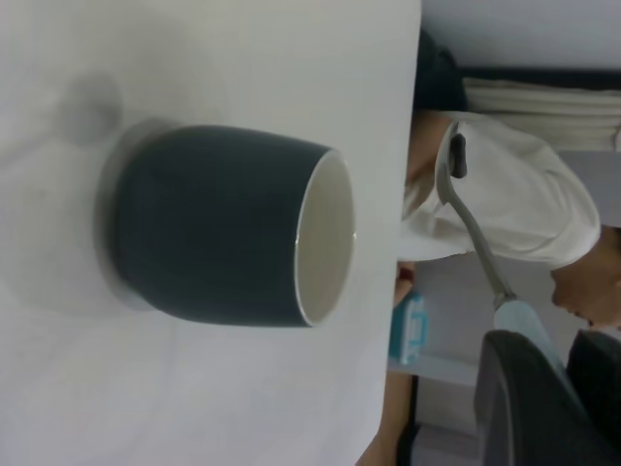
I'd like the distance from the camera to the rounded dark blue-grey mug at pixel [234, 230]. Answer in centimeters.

About 24.1 centimeters

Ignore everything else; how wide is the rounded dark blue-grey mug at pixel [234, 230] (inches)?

About 4.5 inches

